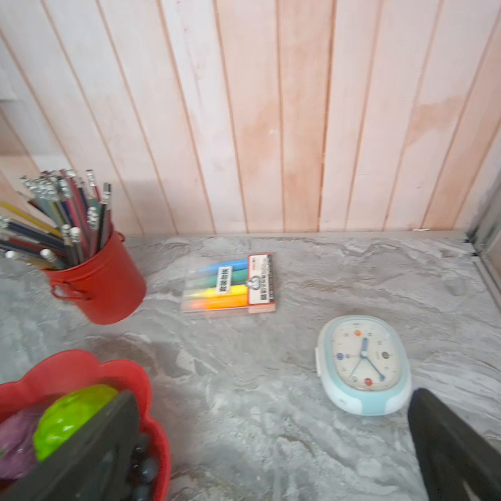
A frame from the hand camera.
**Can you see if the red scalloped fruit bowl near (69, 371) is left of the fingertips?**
Yes.

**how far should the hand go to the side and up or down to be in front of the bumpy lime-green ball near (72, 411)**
183 millimeters to the left and 160 millimeters down.

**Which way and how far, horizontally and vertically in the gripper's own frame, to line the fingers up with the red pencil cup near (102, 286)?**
213 millimeters to the left and 119 millimeters down.

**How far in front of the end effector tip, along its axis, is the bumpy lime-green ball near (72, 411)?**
109 millimeters.

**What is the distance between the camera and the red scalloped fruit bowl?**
324 millimeters.

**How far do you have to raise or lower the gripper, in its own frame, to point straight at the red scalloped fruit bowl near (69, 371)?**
179 millimeters down.

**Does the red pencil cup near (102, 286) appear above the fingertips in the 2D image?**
Yes.

